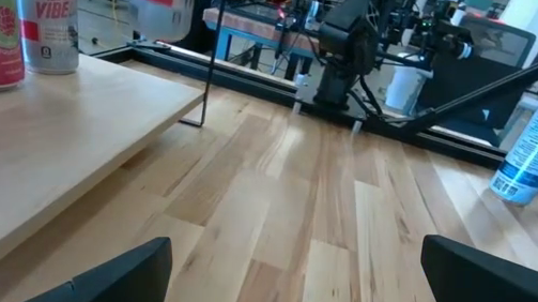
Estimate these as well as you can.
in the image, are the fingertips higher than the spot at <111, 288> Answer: yes
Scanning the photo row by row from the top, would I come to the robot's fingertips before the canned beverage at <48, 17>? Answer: no
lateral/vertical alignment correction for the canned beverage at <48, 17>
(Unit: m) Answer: left 0.218 and up 0.100
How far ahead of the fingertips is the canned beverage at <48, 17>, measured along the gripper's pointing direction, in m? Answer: 0.261
